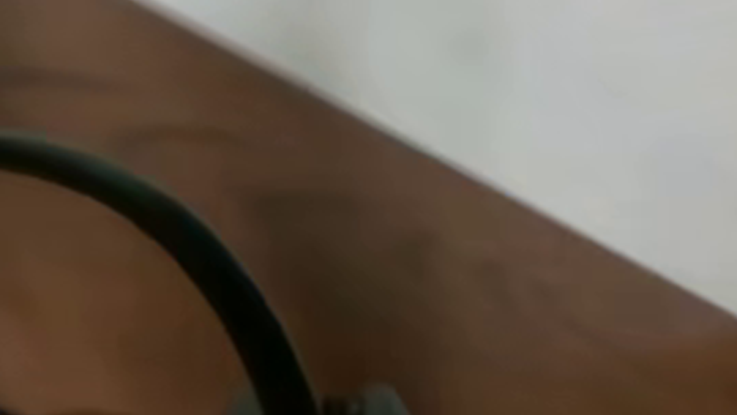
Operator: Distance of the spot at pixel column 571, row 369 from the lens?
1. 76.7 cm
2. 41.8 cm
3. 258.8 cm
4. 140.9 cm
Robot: 1. 76.7 cm
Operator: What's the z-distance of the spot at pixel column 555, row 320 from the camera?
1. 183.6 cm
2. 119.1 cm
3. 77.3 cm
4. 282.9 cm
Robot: 3. 77.3 cm
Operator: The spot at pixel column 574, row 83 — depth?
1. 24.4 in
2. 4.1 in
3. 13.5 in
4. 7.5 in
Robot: 1. 24.4 in
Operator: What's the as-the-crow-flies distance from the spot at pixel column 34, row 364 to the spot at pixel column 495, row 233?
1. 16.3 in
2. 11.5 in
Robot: 1. 16.3 in
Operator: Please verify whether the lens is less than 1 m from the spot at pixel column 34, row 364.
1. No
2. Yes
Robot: 2. Yes
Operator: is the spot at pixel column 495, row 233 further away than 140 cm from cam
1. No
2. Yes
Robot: 1. No
